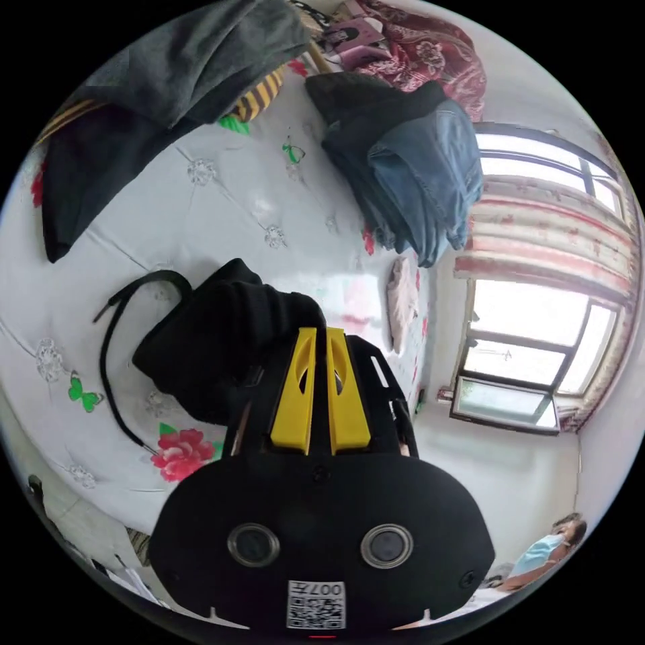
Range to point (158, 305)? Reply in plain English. The depth is 134 millimeters.
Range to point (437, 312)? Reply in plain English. The depth is 1679 millimeters.
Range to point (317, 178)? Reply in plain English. The depth is 276 millimeters.
